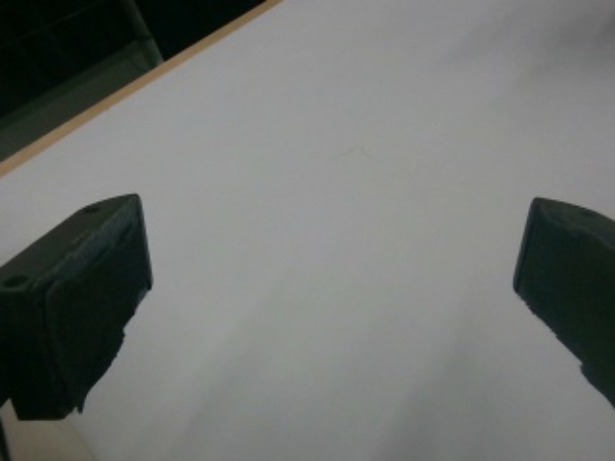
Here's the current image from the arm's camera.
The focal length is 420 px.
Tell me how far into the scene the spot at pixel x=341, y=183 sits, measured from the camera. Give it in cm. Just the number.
24.3

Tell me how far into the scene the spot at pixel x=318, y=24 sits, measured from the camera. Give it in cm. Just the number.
46.9

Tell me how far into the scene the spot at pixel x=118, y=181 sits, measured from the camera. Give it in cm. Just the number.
31.1

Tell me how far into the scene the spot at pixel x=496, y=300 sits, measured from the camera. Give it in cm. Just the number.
16.5

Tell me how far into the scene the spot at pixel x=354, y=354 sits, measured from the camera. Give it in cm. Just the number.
16.3

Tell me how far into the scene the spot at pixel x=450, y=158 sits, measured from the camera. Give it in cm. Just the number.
23.6

